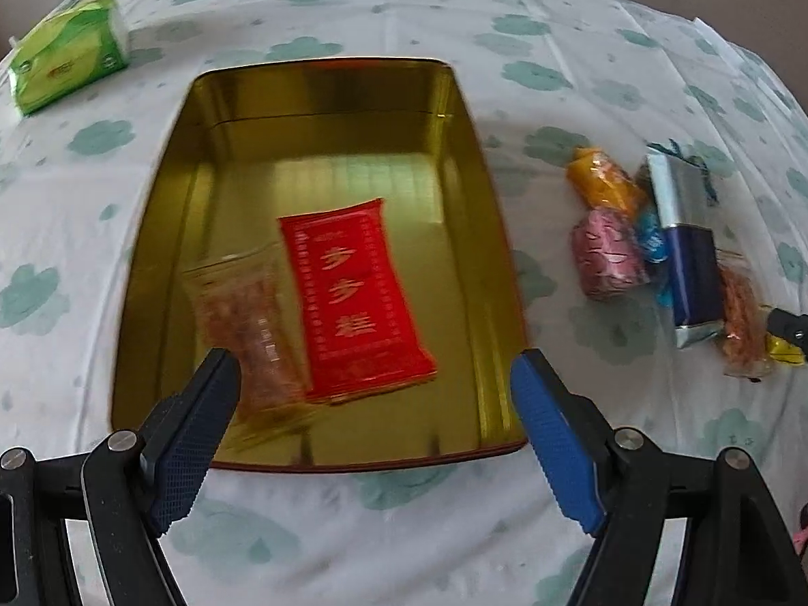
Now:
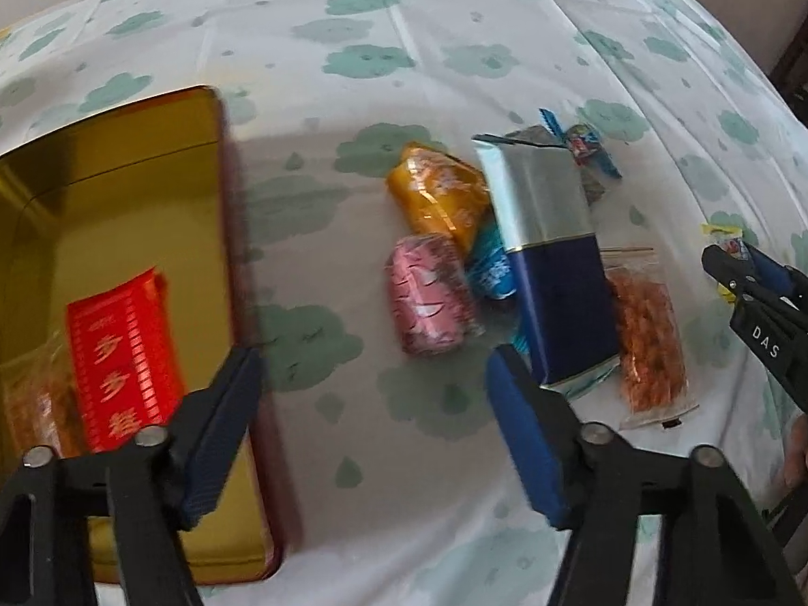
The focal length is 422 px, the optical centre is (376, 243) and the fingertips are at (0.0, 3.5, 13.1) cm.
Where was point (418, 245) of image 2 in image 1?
[609, 212]
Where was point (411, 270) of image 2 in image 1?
[605, 229]
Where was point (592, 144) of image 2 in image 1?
[704, 171]
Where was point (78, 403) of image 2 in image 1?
[298, 304]
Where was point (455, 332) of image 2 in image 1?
[634, 277]
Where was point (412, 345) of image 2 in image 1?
[597, 287]
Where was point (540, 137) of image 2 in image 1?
[674, 159]
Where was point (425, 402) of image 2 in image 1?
[599, 334]
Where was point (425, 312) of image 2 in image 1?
[614, 260]
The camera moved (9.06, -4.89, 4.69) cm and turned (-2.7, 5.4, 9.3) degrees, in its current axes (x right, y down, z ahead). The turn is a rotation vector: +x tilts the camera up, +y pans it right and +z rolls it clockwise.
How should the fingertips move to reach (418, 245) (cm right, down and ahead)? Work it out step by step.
Same point in image 1: (609, 212)
Lens distortion: too large to triangulate
Depth by eye ≈ 18.2 cm
Right of the camera = (x - centre x) × depth / focal length = (418 - 376) × 18.2 / 422 = 1.8 cm
Down from the camera = (y - centre y) × depth / focal length = (245 - 243) × 18.2 / 422 = 0.1 cm
Offset = (right, down, depth) - fingertips = (1.8, 0.1, 18.2) - (0.0, 3.5, 13.1) = (1.8, -3.4, 5.1) cm
If I closed now, would that point be between the fingertips? no
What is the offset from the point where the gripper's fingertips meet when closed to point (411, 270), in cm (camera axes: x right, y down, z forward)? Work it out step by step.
Same point in image 1: (605, 229)
Lens distortion: too large to triangulate
Depth by eye ≈ 17.8 cm
Right of the camera = (x - centre x) × depth / focal length = (411 - 376) × 17.8 / 422 = 1.5 cm
Down from the camera = (y - centre y) × depth / focal length = (270 - 243) × 17.8 / 422 = 1.1 cm
Offset = (right, down, depth) - fingertips = (1.5, 1.1, 17.8) - (0.0, 3.5, 13.1) = (1.5, -2.4, 4.7) cm
If I closed now, would that point be between the fingertips? no
